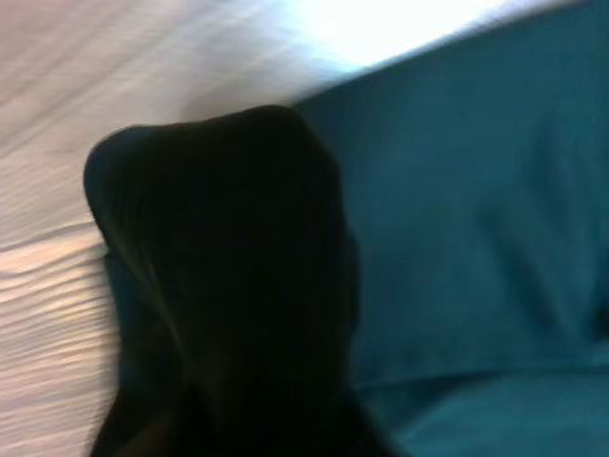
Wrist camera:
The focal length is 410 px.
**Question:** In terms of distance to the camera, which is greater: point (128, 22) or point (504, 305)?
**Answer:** point (504, 305)

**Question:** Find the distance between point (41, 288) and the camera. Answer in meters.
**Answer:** 0.175

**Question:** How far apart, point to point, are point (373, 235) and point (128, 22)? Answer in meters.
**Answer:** 0.120

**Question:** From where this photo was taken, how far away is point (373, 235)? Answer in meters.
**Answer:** 0.163

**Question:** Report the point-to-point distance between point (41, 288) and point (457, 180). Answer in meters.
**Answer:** 0.180

